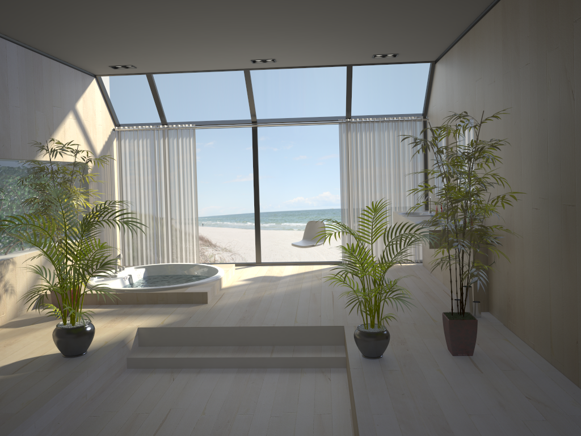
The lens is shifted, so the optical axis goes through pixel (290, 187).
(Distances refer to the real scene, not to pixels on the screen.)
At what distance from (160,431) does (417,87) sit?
15357 mm

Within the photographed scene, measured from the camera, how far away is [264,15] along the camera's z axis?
14.7ft

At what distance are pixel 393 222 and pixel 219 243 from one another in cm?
1117

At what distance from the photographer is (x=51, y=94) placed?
572cm

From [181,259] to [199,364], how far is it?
11.0 feet

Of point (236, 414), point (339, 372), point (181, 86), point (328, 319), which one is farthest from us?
point (181, 86)

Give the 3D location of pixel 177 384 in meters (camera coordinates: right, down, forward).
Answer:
(-0.87, 1.51, 3.87)

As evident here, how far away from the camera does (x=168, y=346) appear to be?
447 cm

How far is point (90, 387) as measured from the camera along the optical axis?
3561mm

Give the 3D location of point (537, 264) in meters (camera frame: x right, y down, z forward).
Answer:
(1.76, 0.54, 3.58)

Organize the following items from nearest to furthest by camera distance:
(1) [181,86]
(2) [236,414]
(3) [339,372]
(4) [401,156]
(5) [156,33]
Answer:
(2) [236,414]
(3) [339,372]
(5) [156,33]
(4) [401,156]
(1) [181,86]

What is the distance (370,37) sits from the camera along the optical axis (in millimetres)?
5305

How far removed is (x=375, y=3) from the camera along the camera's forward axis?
14.0 feet

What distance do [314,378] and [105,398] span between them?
1.56m

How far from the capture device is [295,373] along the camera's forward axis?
158 inches

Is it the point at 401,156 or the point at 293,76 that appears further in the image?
the point at 293,76

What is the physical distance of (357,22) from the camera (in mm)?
4774

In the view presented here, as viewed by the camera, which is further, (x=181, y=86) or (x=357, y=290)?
(x=181, y=86)

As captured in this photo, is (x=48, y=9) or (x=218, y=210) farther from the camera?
(x=218, y=210)

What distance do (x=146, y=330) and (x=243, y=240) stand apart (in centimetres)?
1314

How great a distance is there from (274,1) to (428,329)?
3.01 meters

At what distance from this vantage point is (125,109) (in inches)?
631

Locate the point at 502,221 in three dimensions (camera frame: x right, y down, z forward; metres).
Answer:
(1.79, 0.29, 4.23)
